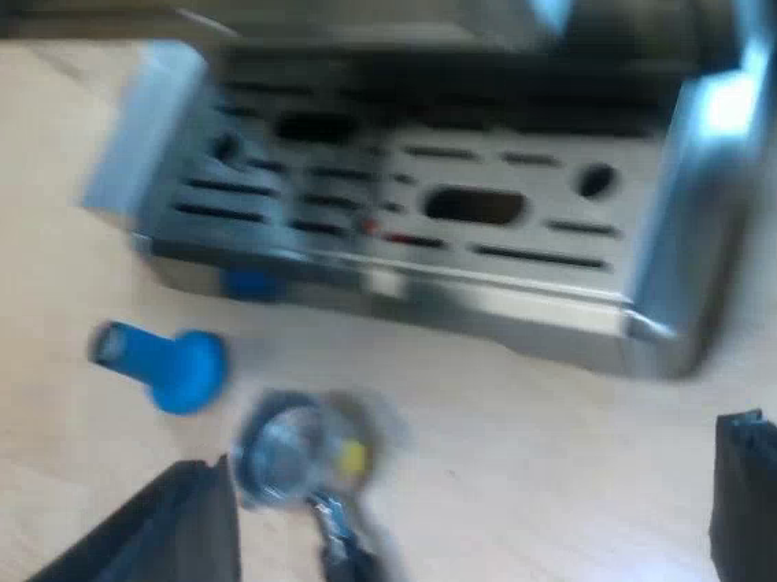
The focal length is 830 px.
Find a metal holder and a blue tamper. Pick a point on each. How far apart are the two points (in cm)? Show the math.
Metal holder: at (295, 452), depth ≈ 41.9 cm
Blue tamper: at (165, 363), depth ≈ 45.9 cm
Offset in the image plane ≈ 8.9 cm
Depth offset = 45.9 − 41.9 = 4.0 cm
Distance = √(offset in the image plane² + depth offset²) = √(8.9² + 4.0²) = 9.8 cm
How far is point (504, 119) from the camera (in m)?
0.40
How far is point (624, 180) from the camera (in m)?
0.36
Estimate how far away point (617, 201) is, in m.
0.36
